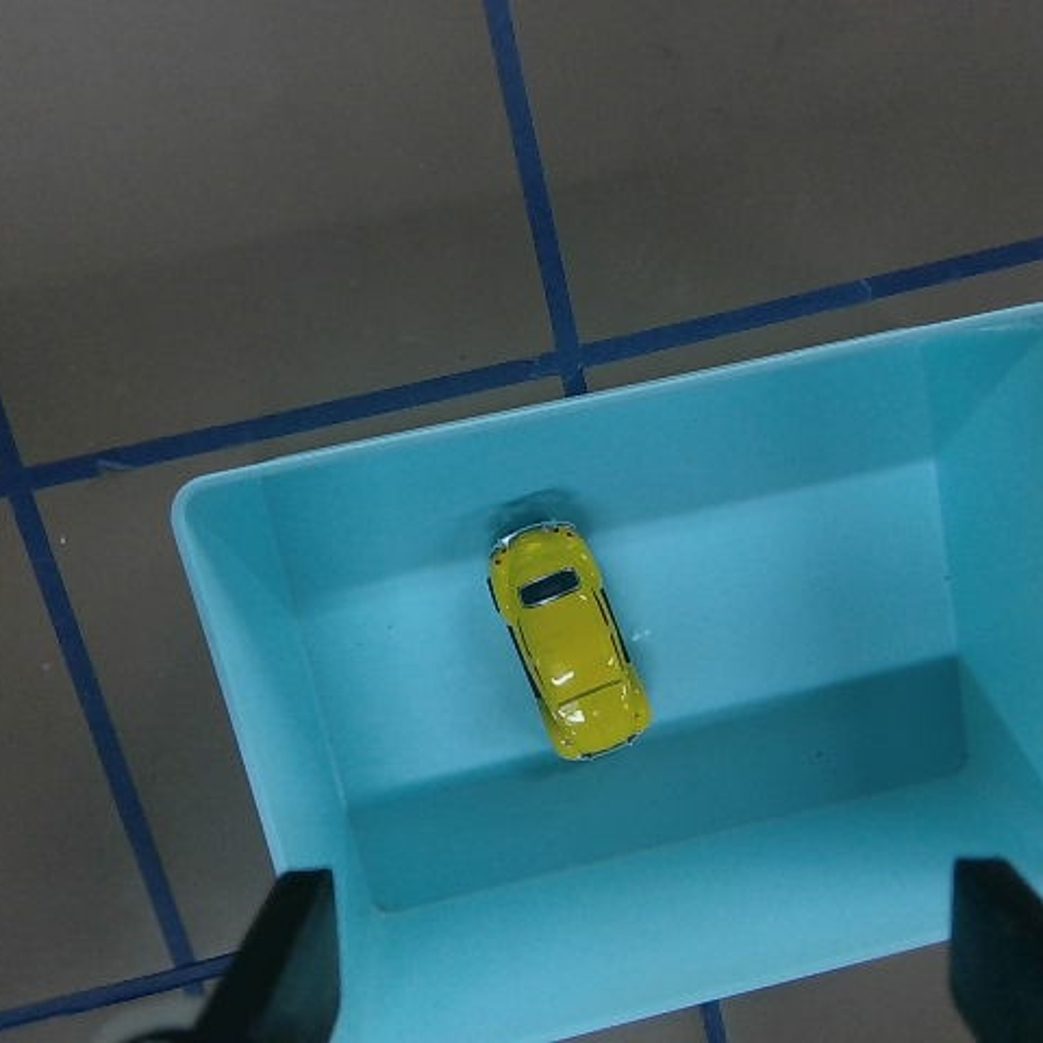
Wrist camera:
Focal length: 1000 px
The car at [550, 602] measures 1.7 inches across.
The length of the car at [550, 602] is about 4.2 inches.
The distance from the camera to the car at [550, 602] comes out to 16.7 inches.
